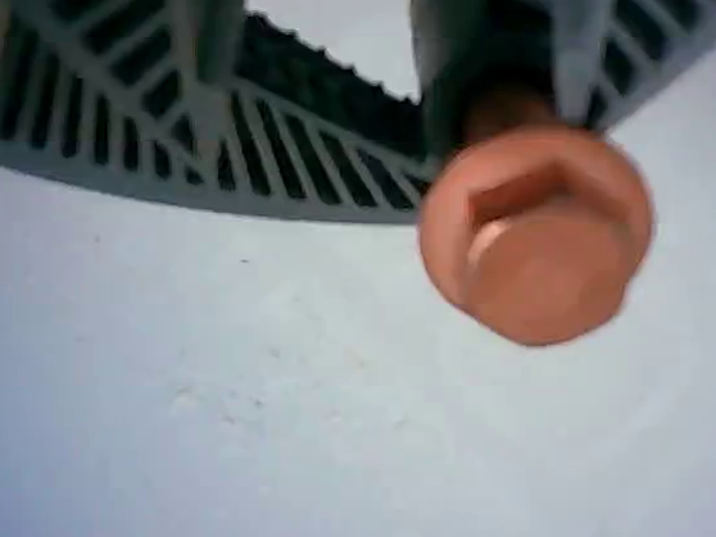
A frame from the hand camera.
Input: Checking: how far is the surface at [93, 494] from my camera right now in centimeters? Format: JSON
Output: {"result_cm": 24.2}
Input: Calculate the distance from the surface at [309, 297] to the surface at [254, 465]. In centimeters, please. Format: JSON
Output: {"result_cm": 7.9}
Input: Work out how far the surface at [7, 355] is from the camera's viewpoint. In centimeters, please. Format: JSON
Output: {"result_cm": 25.2}
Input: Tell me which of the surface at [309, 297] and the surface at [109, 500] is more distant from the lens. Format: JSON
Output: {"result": "surface at [309, 297]"}
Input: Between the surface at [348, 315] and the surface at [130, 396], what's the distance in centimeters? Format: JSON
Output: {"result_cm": 10.4}
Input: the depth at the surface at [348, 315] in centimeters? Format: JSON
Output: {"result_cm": 28.1}
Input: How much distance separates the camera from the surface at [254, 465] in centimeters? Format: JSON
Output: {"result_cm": 25.5}
